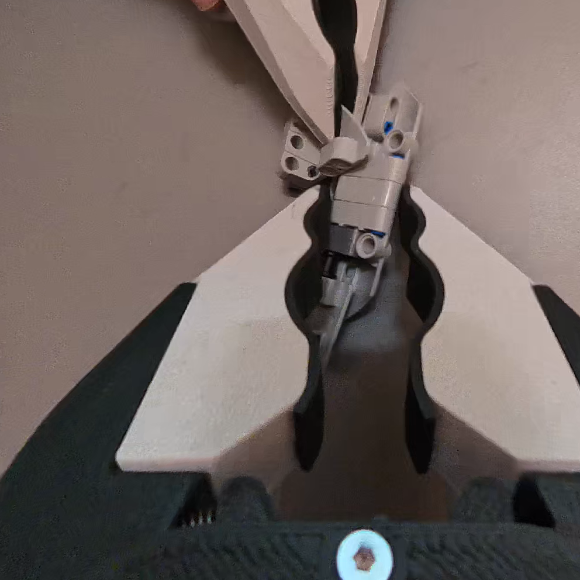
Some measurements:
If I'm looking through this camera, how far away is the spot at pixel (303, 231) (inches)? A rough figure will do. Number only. 4
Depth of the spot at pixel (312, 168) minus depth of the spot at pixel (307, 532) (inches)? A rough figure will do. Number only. 4
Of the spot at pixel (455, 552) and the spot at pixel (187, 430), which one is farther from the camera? spot at pixel (187, 430)
